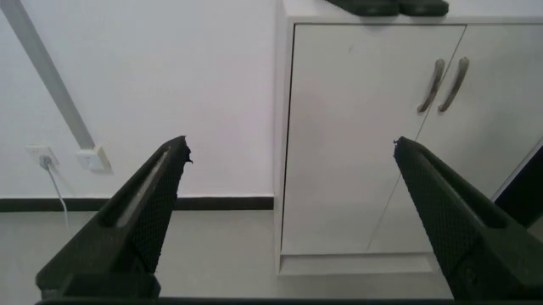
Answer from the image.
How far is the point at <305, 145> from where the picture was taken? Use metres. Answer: The depth is 0.456 metres.
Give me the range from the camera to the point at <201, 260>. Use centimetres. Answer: It's roughly 81.1 centimetres from the lens.
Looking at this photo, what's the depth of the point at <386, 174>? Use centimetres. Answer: Maybe 52.3 centimetres.
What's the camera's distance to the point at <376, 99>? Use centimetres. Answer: The depth is 40.8 centimetres.
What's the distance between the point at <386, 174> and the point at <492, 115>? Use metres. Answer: That's roughly 0.193 metres.
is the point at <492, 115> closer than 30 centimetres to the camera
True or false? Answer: false
